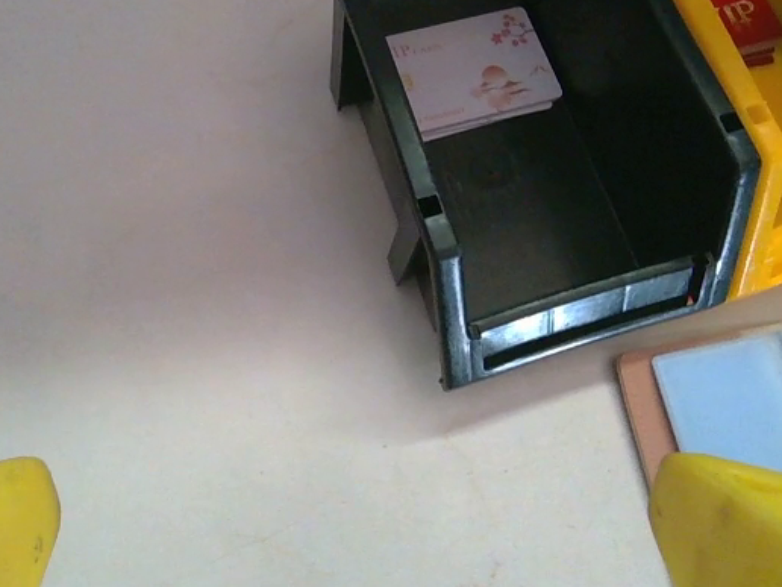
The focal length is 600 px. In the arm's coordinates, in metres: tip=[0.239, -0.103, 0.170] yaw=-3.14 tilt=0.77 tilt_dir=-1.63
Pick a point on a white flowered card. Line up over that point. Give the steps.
White flowered card: at (475, 69)
Where the gripper would land: (330, 473)
Offset right in the picture ≈ 0.069 m
Offset up in the picture ≈ 0.183 m
Picture right, in the arm's axes = (cos(yaw), sin(yaw)) = (cos(-3.14), sin(-3.14)) = (-1.000, -0.002)
Picture up, in the arm's axes = (-sin(yaw), cos(yaw)) = (0.002, -1.000)
Move = offset right · picture right + offset up · picture up = 0.069 · (-1.000, -0.002) + 0.183 · (0.002, -1.000) = (-0.069, -0.183) m
New position = tip + move = (0.239, -0.103) + (-0.069, -0.183) = (0.170, -0.286) m
Distance to move = √((-0.069)² + (-0.183)²) = 0.196 m
Lined up to begin with (within 0.02 m)? 0.196 ≥ 0.02, so no
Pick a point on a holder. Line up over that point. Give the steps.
Holder: at (737, 410)
Where the gripper would land: (330, 473)
Offset right in the picture ≈ 0.169 m
Offset up in the picture ≈ 0.023 m
Picture right, in the arm's axes = (cos(yaw), sin(yaw)) = (cos(-3.14), sin(-3.14)) = (-1.000, -0.002)
Picture up, in the arm's axes = (-sin(yaw), cos(yaw)) = (0.002, -1.000)
Move = offset right · picture right + offset up · picture up = 0.169 · (-1.000, -0.002) + 0.023 · (0.002, -1.000) = (-0.169, -0.023) m
New position = tip + move = (0.239, -0.103) + (-0.169, -0.023) = (0.070, -0.126) m
Distance to move = √((-0.169)² + (-0.023)²) = 0.171 m
Lined up to begin with (within 0.02 m)? 0.171 ≥ 0.02, so no
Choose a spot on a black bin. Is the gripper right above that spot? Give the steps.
Black bin: at (540, 175)
Where the gripper would land: (330, 473)
Offset right in the picture ≈ 0.098 m
Offset up in the picture ≈ 0.131 m
Picture right, in the arm's axes = (cos(yaw), sin(yaw)) = (cos(-3.14), sin(-3.14)) = (-1.000, -0.002)
Picture up, in the arm's axes = (-sin(yaw), cos(yaw)) = (0.002, -1.000)
Move = offset right · picture right + offset up · picture up = 0.098 · (-1.000, -0.002) + 0.131 · (0.002, -1.000) = (-0.098, -0.131) m
New position = tip + move = (0.239, -0.103) + (-0.098, -0.131) = (0.141, -0.234) m
Distance to move = √((-0.098)² + (-0.131)²) = 0.164 m
Lined up (within 0.02 m)? 0.164 ≥ 0.02, so no
